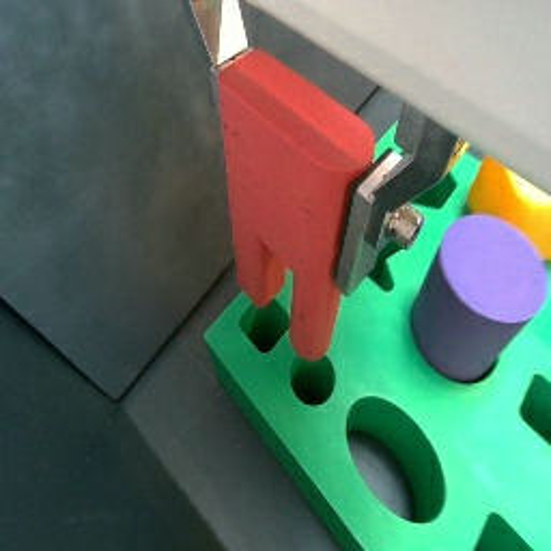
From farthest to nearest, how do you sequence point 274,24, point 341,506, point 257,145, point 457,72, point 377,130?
1. point 377,130
2. point 274,24
3. point 341,506
4. point 257,145
5. point 457,72

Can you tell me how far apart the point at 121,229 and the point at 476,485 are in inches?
9.68

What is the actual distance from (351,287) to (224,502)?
0.473ft

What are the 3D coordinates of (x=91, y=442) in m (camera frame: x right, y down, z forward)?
(-0.096, 0.067, 0.181)

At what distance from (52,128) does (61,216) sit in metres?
0.043

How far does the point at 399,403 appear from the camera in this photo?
0.614 feet

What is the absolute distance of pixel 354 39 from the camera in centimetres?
7.3

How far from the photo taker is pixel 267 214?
0.146m

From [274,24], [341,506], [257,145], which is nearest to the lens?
[257,145]

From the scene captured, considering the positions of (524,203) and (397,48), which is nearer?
(397,48)

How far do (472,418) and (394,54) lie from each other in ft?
0.555

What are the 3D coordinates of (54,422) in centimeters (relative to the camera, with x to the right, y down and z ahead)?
(-10.8, 5.5, 16.8)

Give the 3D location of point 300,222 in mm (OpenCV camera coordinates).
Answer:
(12, -16, 130)

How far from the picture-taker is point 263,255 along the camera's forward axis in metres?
0.174

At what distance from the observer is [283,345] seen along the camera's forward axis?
0.206m

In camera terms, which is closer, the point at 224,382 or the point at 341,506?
the point at 341,506

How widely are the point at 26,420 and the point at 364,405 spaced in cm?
17.3

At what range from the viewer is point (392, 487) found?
0.699 ft

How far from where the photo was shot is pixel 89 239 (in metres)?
0.230

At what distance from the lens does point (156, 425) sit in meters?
0.238

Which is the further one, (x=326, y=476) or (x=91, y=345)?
(x=91, y=345)

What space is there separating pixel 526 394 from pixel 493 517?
0.229ft

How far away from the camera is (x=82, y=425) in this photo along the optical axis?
187 mm
